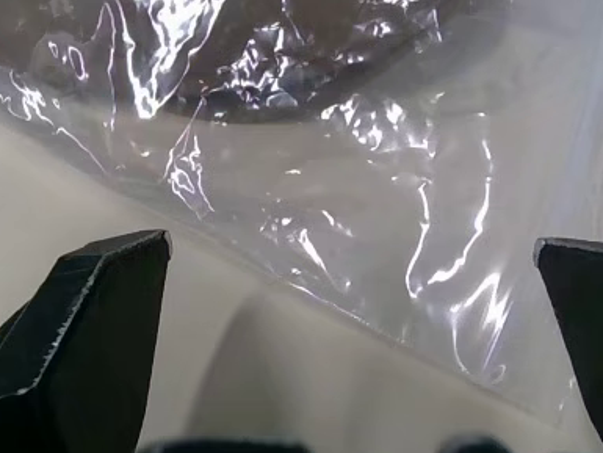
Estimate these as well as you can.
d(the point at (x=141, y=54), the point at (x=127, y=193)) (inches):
1.3
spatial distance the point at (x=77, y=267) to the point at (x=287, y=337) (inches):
2.3
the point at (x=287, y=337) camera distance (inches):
4.9
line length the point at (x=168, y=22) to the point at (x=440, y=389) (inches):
4.0
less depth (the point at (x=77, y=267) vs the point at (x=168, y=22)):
point at (x=77, y=267)
